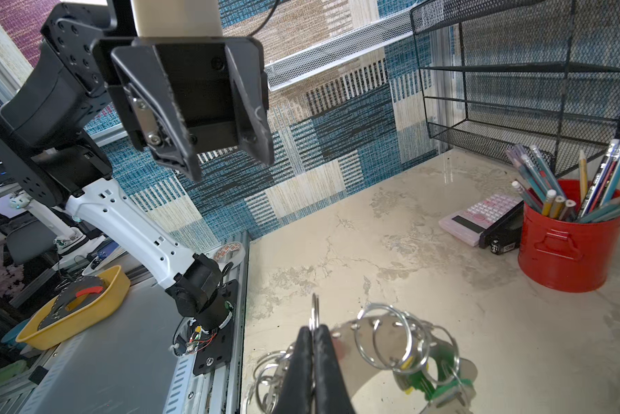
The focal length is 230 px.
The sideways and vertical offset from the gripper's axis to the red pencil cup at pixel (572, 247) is 12.6 in right and 3.3 in down.
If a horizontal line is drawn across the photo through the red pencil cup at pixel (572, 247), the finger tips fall below it.
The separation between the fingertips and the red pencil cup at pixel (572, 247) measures 14.6 in.
